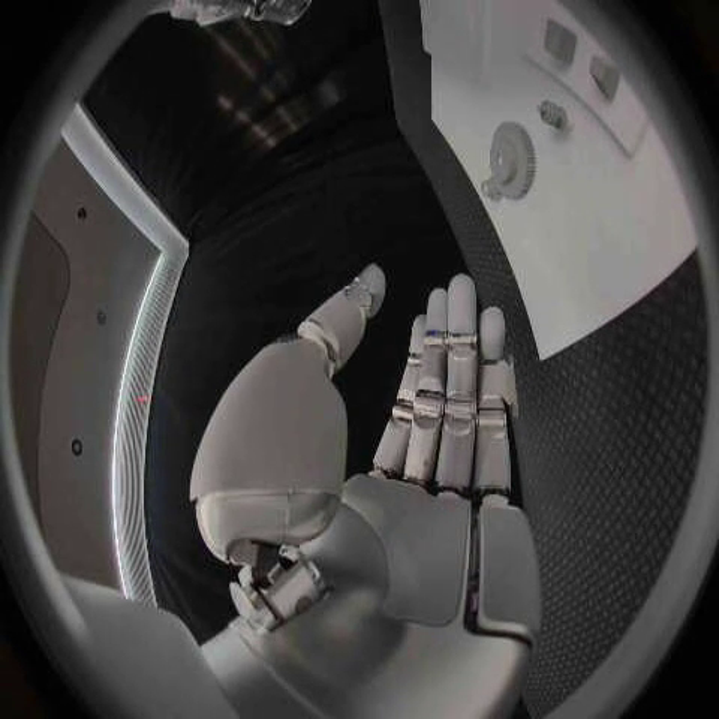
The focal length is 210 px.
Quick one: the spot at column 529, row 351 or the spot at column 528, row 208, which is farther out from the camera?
The spot at column 529, row 351

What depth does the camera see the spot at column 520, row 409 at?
0.22 m

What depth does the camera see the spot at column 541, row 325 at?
0.16 m

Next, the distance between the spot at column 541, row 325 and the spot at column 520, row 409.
0.11 m

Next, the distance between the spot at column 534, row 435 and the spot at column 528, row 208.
0.21 m

